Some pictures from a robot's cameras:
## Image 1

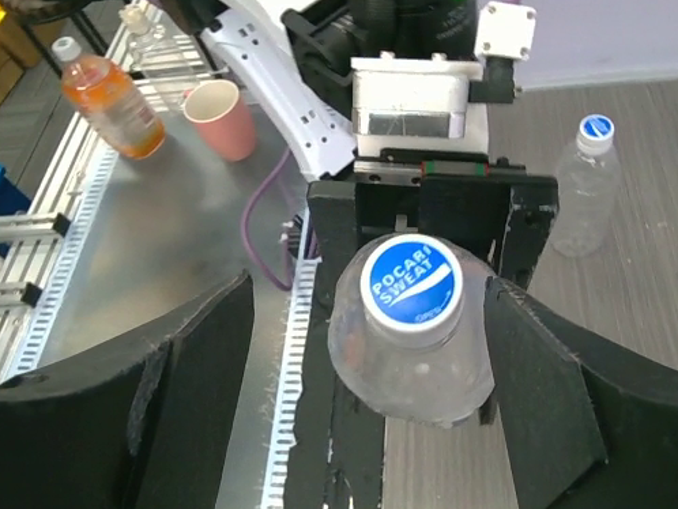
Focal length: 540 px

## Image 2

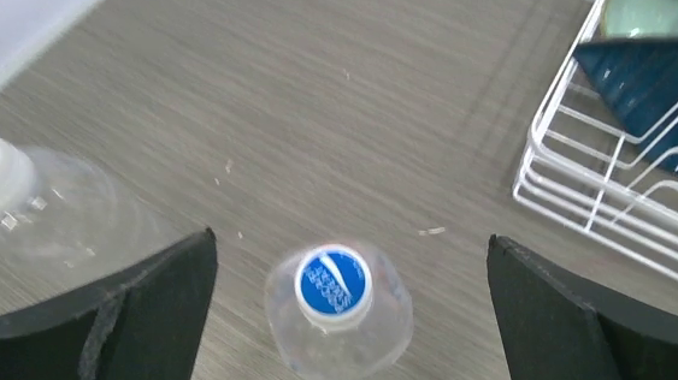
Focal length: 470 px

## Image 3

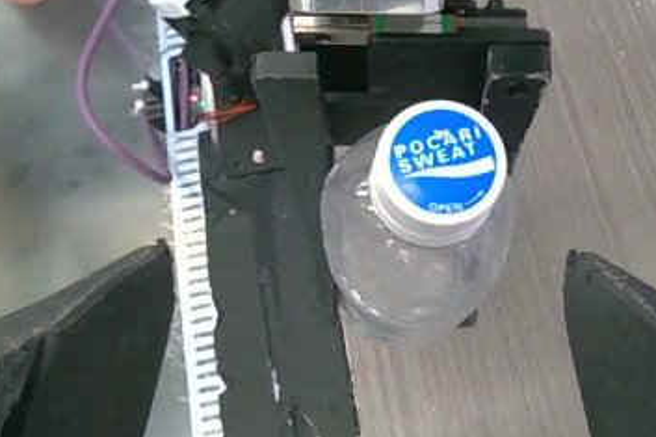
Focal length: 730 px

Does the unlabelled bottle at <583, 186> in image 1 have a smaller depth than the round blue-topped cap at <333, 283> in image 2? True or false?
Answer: false
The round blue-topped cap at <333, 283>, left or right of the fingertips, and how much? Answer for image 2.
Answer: left 0.6 cm
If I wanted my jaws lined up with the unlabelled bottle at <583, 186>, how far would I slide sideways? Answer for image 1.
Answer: right 20.6 cm
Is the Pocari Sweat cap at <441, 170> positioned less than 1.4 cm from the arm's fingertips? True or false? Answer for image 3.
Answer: false
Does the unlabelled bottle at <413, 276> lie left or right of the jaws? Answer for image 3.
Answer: right
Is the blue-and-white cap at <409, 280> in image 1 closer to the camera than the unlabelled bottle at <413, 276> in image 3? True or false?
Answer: true
